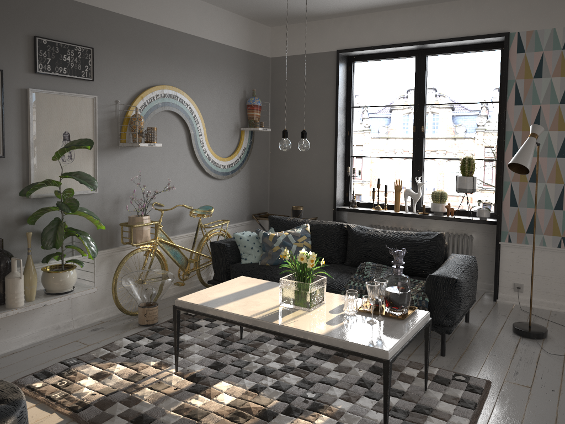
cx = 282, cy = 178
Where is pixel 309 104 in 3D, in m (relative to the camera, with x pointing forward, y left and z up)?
(5.91, -0.32, 0.90)

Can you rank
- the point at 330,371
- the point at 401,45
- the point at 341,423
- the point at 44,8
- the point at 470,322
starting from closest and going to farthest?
1. the point at 341,423
2. the point at 330,371
3. the point at 44,8
4. the point at 470,322
5. the point at 401,45

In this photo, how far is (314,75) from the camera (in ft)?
19.2

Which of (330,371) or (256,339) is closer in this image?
(330,371)

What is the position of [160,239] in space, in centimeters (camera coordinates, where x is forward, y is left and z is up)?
(446, 111, -55)

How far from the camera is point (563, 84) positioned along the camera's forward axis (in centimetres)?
448

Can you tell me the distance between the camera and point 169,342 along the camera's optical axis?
12.0ft

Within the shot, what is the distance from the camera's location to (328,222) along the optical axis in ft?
15.4

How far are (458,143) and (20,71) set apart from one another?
34.5 metres

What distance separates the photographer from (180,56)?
485cm

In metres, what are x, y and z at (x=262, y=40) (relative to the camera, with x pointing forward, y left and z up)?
(6.01, 0.25, 1.70)

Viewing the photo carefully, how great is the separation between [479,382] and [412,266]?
1.18 metres

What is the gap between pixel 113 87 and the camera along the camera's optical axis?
420 cm

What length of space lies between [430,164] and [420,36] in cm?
3214

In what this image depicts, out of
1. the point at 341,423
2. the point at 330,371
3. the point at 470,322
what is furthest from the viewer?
the point at 470,322

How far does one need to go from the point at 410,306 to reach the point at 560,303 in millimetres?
2403

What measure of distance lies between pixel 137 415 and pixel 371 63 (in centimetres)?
3757

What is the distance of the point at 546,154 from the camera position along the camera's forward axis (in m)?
4.58

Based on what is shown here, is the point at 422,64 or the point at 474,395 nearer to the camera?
the point at 474,395

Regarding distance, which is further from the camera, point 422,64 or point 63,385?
point 422,64

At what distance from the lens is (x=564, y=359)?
3.51 metres

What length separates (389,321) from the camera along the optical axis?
2791 millimetres

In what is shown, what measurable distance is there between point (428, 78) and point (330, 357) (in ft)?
114
